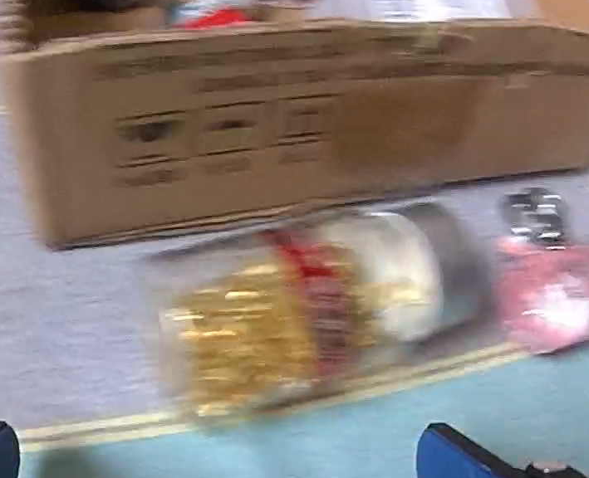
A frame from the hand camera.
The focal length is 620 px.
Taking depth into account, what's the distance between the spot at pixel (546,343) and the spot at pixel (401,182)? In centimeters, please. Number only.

8.0

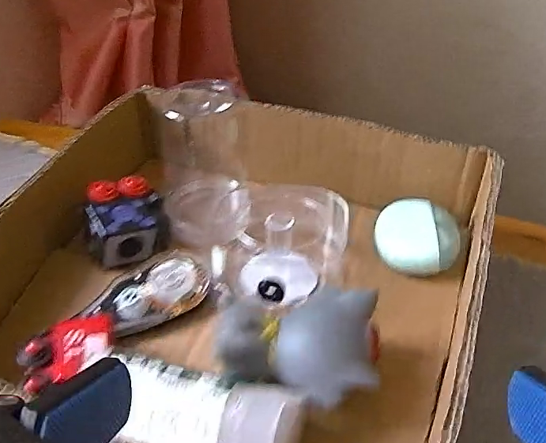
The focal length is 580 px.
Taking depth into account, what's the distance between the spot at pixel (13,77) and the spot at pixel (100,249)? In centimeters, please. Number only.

52.5

